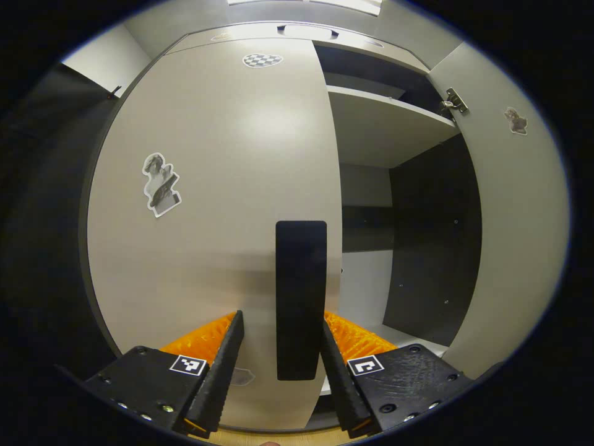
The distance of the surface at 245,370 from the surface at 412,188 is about 17.3 inches.
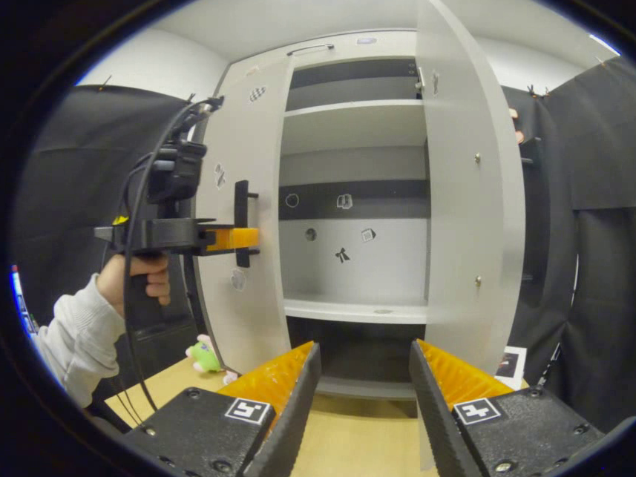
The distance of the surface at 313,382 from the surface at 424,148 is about 26.8 inches.
